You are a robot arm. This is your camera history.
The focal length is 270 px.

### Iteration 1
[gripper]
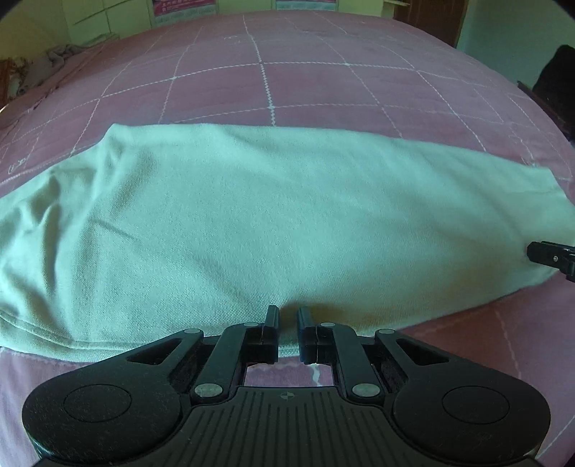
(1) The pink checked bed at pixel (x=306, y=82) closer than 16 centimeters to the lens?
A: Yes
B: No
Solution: B

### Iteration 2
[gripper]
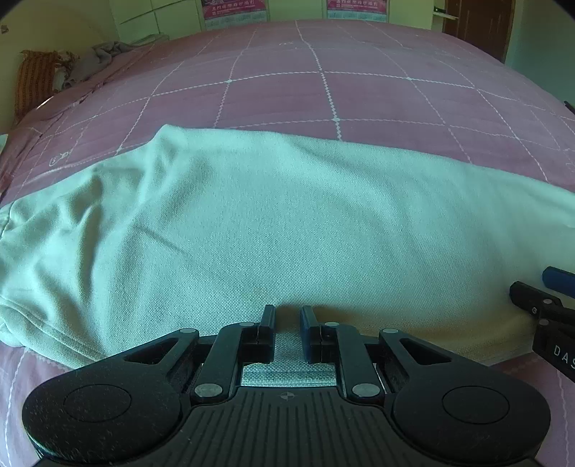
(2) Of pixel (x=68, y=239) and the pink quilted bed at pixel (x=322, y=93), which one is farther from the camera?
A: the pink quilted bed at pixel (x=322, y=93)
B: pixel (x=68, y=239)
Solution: A
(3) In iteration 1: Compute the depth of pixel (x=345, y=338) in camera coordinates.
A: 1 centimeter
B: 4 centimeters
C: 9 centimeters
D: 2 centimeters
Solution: C
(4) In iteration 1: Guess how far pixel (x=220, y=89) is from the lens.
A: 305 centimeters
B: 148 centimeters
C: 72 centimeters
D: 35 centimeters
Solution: D

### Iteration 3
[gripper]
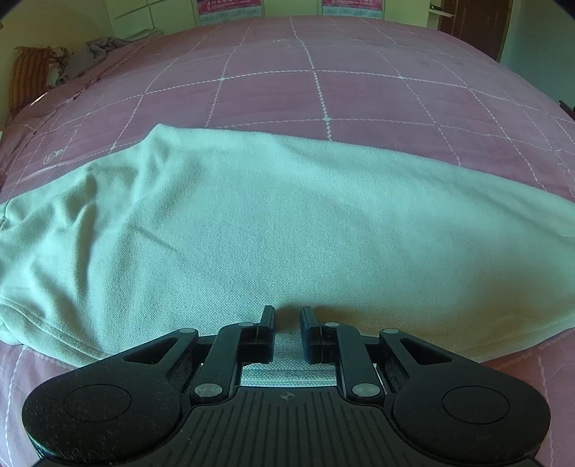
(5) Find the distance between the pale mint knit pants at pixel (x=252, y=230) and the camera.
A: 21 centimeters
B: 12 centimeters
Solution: A
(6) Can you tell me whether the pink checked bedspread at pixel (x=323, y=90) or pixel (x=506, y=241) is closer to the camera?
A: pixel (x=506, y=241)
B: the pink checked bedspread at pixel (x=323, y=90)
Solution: A
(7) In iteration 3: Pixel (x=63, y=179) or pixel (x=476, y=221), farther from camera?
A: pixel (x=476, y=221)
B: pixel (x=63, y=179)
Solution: B
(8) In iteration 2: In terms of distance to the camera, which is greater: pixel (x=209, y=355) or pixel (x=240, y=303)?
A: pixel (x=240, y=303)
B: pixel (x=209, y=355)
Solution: A
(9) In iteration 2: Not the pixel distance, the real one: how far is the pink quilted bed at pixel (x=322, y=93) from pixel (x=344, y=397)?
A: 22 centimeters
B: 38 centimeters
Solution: B
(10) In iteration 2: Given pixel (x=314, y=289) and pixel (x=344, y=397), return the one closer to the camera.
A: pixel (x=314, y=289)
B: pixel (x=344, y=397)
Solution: B
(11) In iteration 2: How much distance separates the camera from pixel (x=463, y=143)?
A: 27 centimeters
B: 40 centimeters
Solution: A
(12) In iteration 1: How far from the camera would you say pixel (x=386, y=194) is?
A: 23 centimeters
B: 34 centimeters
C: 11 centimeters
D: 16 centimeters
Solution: A
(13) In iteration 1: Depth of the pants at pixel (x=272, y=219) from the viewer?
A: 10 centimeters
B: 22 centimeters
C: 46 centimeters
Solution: B
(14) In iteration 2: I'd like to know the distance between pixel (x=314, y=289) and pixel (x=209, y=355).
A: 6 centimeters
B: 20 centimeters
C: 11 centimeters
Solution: C
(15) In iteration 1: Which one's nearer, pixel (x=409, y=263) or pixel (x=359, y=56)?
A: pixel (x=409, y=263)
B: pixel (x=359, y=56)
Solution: A
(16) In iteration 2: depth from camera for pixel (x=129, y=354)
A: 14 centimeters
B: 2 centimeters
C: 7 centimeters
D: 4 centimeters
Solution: C
